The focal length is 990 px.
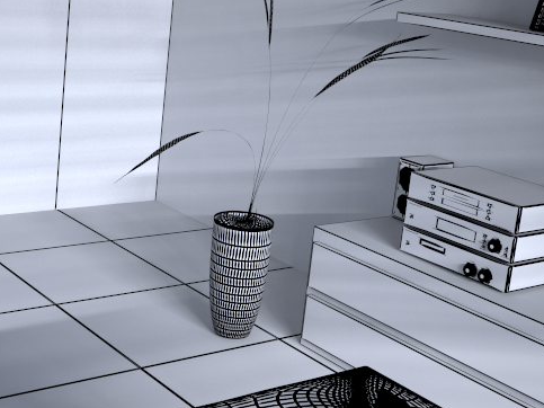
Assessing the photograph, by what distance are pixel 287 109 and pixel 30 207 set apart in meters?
1.40

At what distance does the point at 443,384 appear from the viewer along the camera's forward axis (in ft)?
10.3

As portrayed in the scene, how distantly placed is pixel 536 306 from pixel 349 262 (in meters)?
0.66

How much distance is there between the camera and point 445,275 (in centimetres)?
319

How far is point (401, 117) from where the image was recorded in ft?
12.9

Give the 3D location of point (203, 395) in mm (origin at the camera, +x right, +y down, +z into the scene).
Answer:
(-220, 604, 3188)

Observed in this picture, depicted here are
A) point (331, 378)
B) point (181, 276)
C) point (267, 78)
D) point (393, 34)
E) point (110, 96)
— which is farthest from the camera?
point (110, 96)

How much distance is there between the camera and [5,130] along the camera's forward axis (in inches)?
183

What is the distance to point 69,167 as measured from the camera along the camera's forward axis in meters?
4.93

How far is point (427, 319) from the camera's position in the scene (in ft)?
10.4

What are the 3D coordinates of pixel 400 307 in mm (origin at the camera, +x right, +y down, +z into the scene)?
(408, 327, 3255)

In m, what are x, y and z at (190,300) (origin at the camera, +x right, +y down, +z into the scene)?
(-0.32, 0.38, 3.97)

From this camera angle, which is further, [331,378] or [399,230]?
[399,230]

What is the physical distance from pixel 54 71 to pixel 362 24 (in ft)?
5.16

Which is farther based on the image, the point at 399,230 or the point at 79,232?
the point at 79,232

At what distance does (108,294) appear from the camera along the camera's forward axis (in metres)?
3.92

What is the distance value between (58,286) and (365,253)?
130 centimetres

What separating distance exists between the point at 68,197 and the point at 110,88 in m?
0.60

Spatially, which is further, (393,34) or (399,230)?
(393,34)

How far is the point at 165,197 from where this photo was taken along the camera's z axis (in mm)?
5262

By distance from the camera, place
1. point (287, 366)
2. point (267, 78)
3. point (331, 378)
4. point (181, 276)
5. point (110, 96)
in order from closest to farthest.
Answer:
point (331, 378), point (287, 366), point (181, 276), point (267, 78), point (110, 96)

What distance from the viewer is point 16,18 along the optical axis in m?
4.52

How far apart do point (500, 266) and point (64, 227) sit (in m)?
2.33
